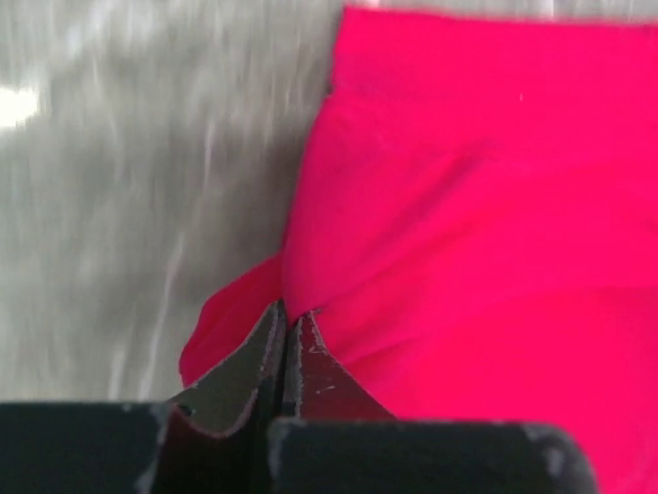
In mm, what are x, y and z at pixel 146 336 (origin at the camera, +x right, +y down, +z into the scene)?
(-75, 37, 208)

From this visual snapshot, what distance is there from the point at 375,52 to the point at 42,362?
188 mm

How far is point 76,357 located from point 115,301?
2.6 centimetres

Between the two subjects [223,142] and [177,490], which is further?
[223,142]

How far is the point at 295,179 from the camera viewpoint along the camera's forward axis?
0.746ft

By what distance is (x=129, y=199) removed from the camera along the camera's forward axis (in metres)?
0.196

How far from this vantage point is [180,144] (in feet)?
0.661

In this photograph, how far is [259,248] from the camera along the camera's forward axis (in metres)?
0.225

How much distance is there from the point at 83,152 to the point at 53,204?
2.2cm

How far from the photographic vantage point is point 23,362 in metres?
0.187

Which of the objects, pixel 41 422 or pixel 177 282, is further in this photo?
pixel 177 282

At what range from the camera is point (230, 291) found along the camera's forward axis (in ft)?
0.706

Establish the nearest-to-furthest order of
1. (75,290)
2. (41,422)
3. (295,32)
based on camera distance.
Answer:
(41,422) → (75,290) → (295,32)

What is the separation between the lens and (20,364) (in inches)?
7.34

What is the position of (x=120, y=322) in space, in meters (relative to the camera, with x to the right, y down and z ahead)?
(-0.083, 0.030, 0.201)

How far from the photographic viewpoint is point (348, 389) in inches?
3.43

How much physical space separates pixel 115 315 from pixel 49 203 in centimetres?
4.9

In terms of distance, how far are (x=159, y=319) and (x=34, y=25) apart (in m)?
0.116

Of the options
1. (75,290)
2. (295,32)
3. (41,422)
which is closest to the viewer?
(41,422)

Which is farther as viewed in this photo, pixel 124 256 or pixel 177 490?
pixel 124 256

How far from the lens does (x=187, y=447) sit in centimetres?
4.1

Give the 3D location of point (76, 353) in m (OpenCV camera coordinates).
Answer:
(-0.098, 0.041, 0.196)

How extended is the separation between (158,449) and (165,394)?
7.67 inches
